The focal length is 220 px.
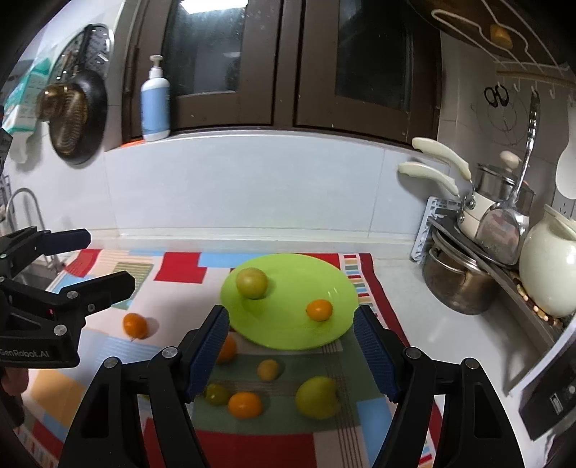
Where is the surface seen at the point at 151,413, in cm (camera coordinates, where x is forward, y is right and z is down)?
(16.2, -16.2, 19.1)

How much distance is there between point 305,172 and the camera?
15.50 inches

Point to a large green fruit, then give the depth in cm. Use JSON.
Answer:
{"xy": [317, 397], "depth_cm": 17.8}

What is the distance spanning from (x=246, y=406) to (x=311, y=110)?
49.2 centimetres

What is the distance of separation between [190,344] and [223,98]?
0.45 metres

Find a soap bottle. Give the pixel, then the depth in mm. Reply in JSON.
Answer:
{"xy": [156, 104], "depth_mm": 300}

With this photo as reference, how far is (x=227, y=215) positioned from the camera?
1.394 ft

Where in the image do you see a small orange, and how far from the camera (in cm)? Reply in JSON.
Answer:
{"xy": [319, 310], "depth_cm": 30.4}

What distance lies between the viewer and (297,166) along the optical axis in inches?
15.24

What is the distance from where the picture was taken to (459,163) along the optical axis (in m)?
0.29

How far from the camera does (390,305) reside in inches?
13.92

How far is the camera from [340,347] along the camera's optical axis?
0.28 m

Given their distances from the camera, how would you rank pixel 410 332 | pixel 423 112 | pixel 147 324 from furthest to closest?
pixel 423 112 → pixel 410 332 → pixel 147 324

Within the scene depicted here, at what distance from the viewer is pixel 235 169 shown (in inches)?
14.96

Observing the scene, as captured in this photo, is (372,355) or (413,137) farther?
(413,137)

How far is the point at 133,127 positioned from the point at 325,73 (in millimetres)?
441

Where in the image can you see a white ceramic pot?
(547,274)

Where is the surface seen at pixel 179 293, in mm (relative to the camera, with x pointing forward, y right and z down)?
(346, -196, 81)

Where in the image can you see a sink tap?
(35,203)

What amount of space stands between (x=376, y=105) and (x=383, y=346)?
48.5 centimetres

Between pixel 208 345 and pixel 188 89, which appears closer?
pixel 208 345

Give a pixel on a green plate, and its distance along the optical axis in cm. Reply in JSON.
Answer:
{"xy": [288, 331], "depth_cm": 29.3}

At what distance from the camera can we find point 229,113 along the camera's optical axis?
38.0cm
